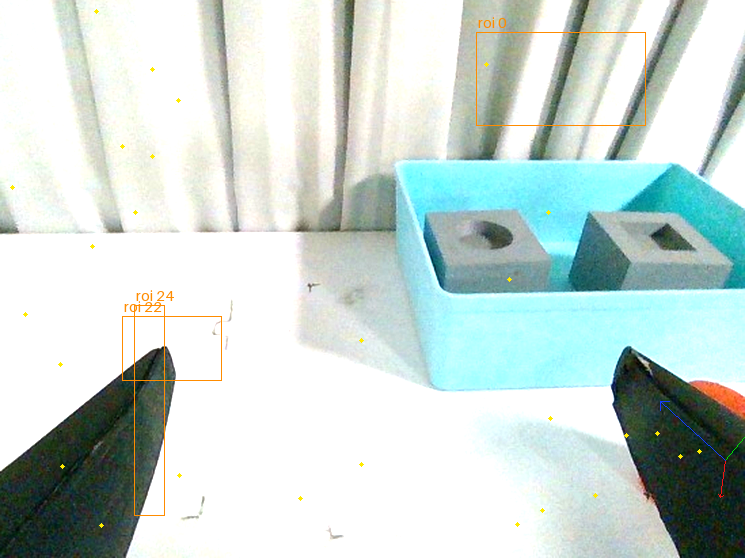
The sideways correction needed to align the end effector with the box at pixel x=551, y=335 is 15.4cm right.
